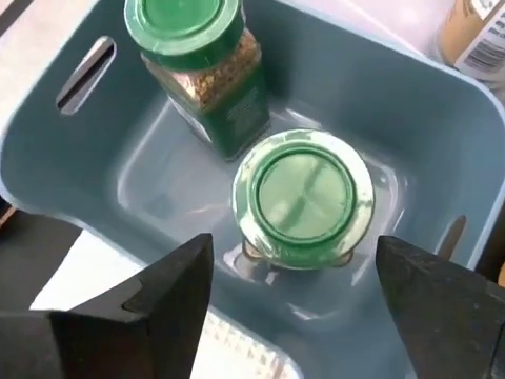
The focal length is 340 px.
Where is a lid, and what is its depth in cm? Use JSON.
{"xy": [186, 32], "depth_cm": 12.4}
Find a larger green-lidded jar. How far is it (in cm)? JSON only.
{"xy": [303, 198], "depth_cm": 10.6}
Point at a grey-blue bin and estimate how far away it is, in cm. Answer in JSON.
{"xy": [107, 167], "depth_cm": 22.2}
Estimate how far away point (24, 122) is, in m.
0.163
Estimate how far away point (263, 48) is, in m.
0.191
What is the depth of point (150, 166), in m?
0.230
